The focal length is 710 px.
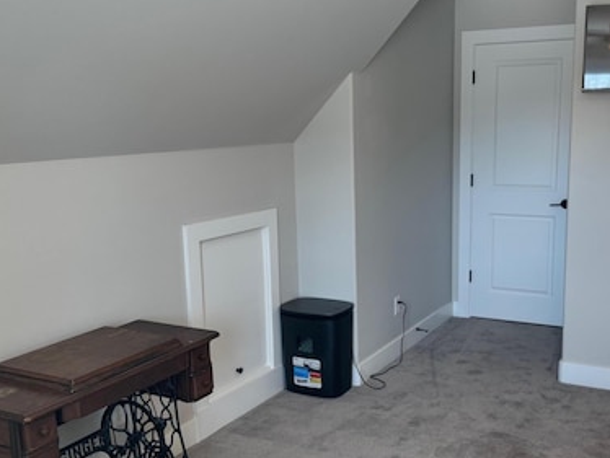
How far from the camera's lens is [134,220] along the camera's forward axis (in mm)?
3024

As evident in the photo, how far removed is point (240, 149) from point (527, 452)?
78.5 inches

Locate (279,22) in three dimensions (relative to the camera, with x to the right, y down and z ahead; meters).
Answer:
(-0.10, -0.83, 2.94)

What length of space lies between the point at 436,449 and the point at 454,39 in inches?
117

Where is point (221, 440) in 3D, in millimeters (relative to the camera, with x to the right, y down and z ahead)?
(-392, 1001, 3379)

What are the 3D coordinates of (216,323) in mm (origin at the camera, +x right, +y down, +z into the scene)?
(-427, 462, 3516)

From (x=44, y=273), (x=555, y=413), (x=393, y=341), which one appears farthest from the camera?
(x=393, y=341)

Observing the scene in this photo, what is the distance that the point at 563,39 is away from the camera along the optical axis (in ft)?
15.1

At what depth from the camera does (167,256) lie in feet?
10.5

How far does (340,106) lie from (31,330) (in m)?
1.96

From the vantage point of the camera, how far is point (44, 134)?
2524 millimetres

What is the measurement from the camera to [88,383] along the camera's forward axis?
2.32 meters

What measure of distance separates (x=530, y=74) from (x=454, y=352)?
6.43 feet

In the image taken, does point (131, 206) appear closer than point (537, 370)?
Yes

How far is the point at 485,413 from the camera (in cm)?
355

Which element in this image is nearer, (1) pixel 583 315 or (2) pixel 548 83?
(1) pixel 583 315

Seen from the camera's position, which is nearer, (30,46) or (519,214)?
(30,46)

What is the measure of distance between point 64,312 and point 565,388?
264 centimetres

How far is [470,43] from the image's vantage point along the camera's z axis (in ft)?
16.2

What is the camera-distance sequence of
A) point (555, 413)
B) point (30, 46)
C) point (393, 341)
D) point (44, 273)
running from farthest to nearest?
point (393, 341), point (555, 413), point (44, 273), point (30, 46)

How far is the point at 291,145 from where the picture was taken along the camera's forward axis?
3.99m

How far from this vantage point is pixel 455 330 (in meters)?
4.96

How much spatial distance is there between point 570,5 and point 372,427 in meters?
2.99
